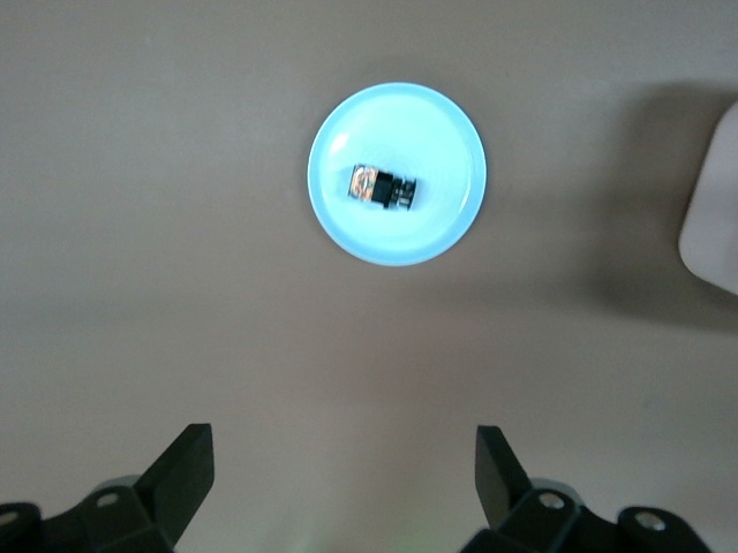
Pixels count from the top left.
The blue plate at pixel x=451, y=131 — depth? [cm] Maybe 46.4 cm.
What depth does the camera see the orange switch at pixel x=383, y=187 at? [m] It's about 0.455 m away.
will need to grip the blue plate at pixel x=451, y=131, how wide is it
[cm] Something like 18.8 cm.
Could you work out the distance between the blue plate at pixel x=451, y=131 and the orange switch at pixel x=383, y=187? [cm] Around 9.3 cm, point to point.
